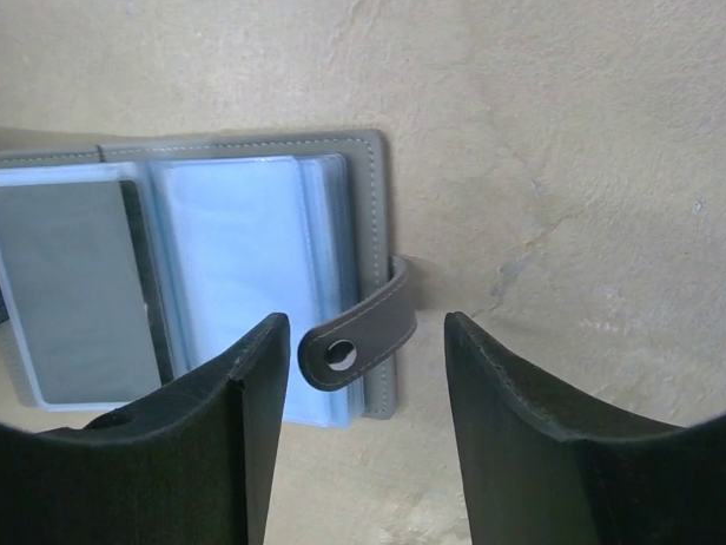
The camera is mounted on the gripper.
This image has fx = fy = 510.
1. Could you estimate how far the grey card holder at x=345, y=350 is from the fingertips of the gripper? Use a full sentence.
The grey card holder at x=345, y=350 is located 1.4 cm from the end effector's fingertips.
